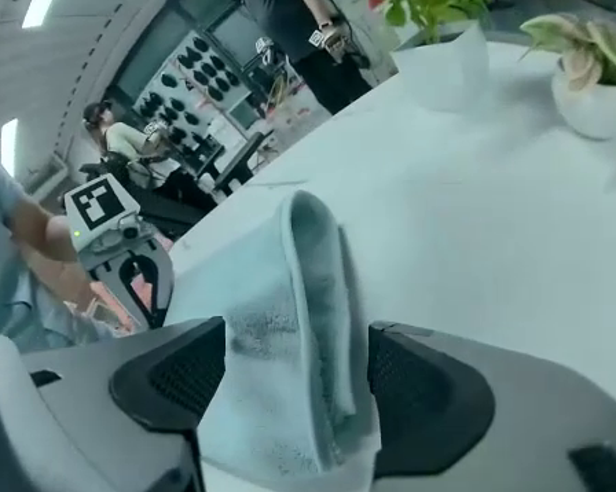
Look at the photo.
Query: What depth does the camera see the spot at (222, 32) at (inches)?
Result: 68.9 in
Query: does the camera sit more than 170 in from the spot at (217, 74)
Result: no
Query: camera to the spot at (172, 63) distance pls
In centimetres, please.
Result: 192.3 cm
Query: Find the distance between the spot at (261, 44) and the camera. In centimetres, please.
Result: 87.6 cm
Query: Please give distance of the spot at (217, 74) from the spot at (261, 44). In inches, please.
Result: 79.5 in
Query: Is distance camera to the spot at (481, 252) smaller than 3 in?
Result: no
